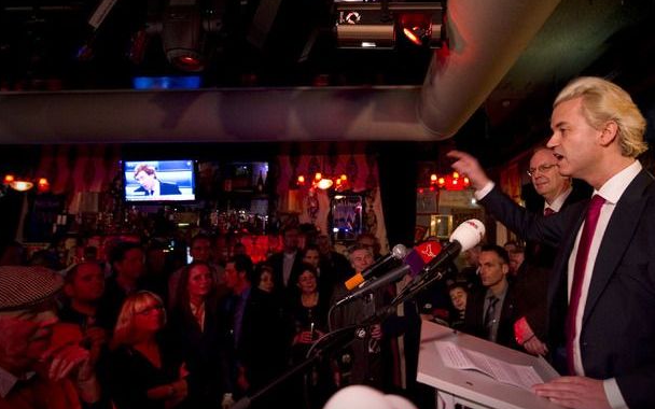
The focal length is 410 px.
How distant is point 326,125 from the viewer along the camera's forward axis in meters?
4.85

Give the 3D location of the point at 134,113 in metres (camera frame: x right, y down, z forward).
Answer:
(-2.29, -1.08, 4.96)

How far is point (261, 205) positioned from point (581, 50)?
20.8 feet

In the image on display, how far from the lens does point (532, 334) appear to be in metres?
1.82

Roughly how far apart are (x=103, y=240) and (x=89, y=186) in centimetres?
129

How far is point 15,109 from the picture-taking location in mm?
5034

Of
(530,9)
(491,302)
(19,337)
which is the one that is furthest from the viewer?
(491,302)

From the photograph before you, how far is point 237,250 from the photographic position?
7.57 meters

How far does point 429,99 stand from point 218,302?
2859 millimetres

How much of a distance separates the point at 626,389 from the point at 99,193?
8.94 metres

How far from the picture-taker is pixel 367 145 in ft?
24.1

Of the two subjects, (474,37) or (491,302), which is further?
(491,302)

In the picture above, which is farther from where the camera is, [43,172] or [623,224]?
[43,172]

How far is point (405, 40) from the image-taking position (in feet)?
14.4

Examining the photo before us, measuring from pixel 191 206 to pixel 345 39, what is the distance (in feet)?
21.2

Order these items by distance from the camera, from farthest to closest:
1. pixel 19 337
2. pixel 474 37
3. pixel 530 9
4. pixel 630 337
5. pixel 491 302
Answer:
pixel 491 302 > pixel 474 37 > pixel 530 9 > pixel 19 337 > pixel 630 337

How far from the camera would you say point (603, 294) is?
1.23m

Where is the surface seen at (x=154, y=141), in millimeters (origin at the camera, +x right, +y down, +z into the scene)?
(-2174, -790, 5258)

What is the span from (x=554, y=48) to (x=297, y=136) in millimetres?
2942

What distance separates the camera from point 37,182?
8.06 metres

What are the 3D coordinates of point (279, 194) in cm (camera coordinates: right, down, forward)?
(-100, -21, 862)

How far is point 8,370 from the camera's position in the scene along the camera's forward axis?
1425 mm
